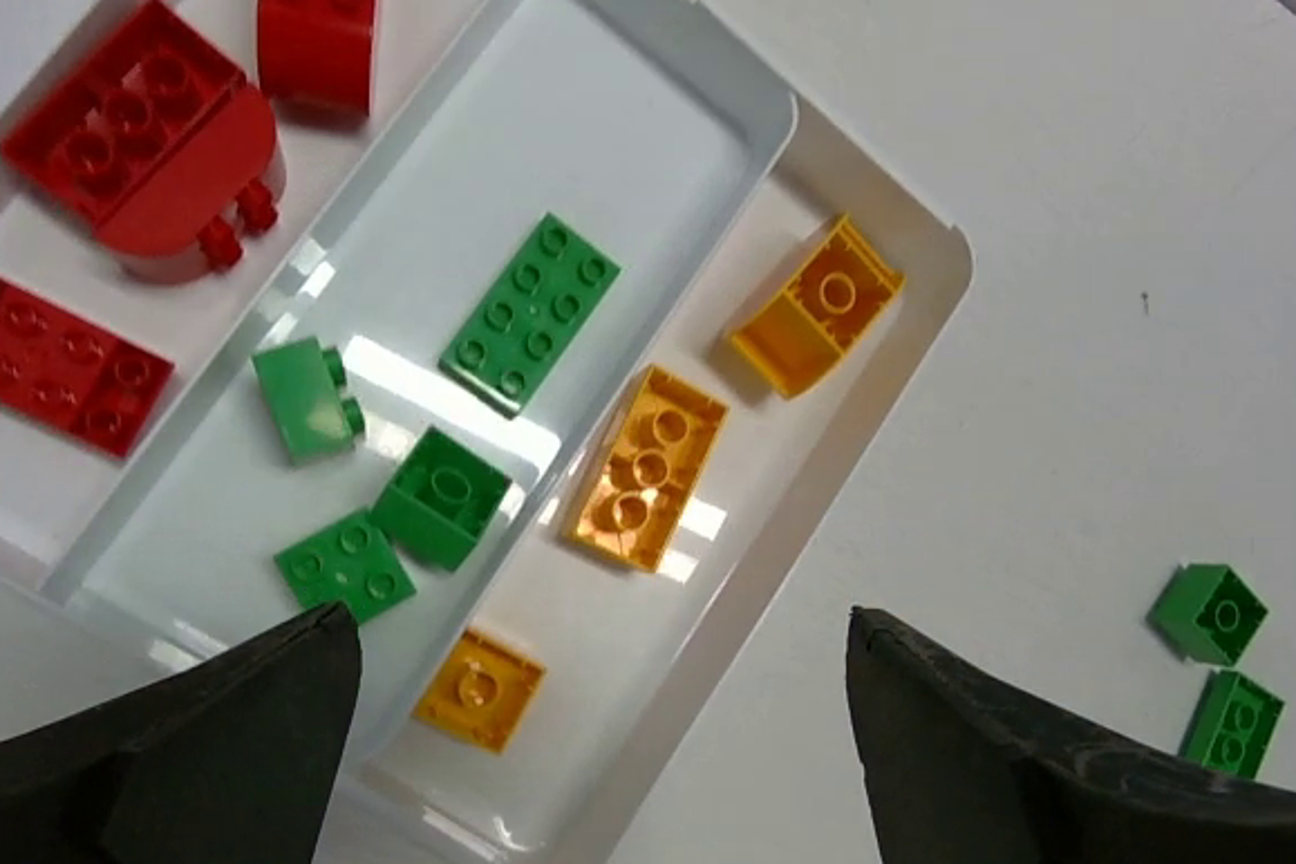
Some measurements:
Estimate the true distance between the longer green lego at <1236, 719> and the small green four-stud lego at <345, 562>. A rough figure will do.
Close to 380 millimeters.
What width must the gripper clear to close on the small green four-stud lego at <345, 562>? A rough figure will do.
roughly 32 millimeters
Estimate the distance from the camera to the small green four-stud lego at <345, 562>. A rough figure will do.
That's 267 millimeters.
